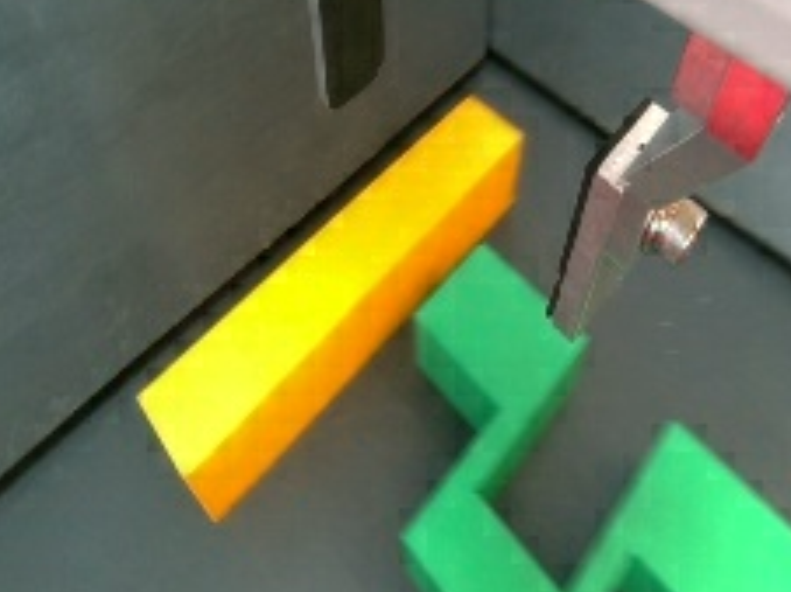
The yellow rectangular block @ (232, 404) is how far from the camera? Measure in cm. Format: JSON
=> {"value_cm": 21.6}
